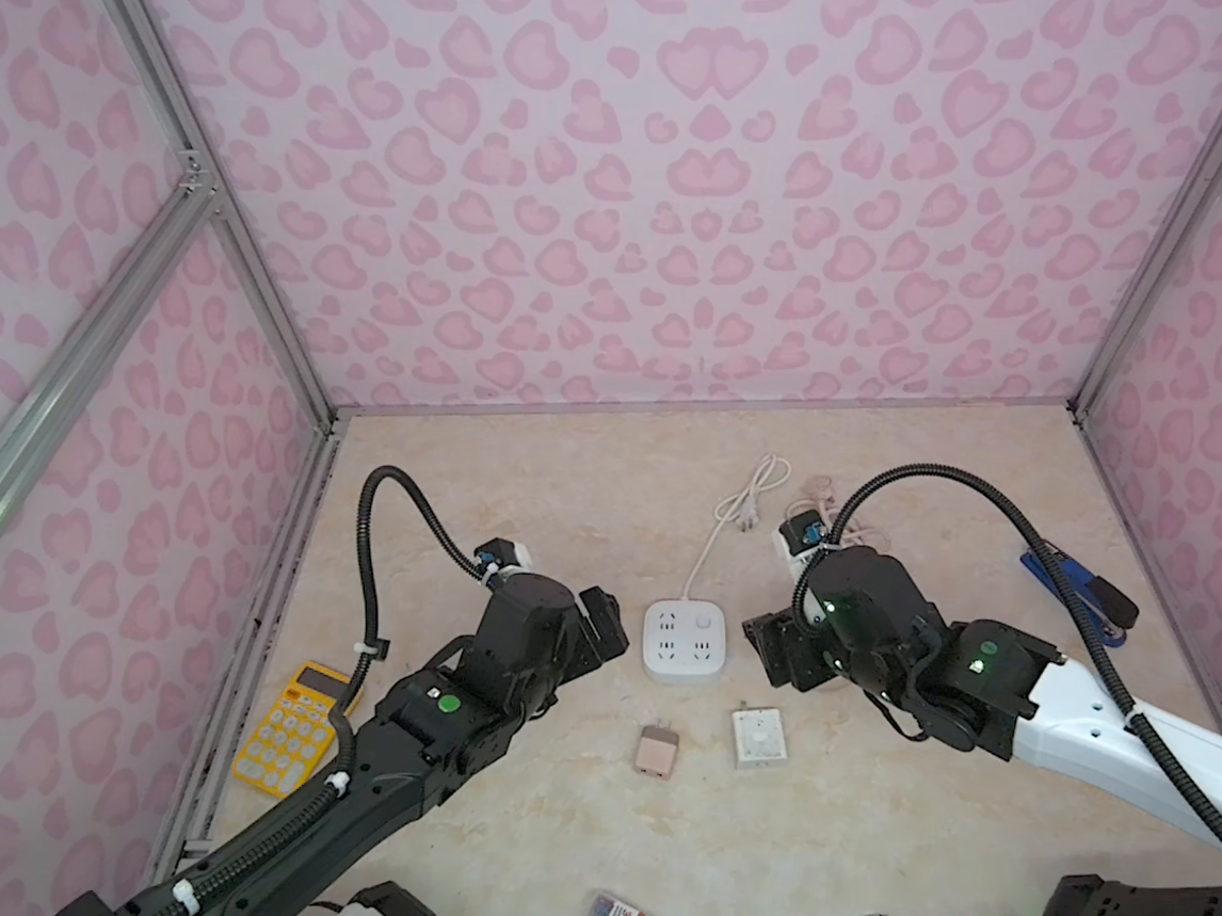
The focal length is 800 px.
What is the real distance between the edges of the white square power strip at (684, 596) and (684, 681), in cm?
10.3
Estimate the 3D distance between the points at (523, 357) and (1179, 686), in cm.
95.8
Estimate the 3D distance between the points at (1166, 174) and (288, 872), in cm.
114.8
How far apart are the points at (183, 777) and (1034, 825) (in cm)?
95.2
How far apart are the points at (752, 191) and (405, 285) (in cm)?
48.5
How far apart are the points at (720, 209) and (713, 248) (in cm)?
5.4
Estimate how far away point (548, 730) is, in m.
0.913
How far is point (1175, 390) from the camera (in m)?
1.068
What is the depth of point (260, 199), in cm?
99.7
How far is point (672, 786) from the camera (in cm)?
86.9
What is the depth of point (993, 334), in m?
1.175
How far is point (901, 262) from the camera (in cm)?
107.5
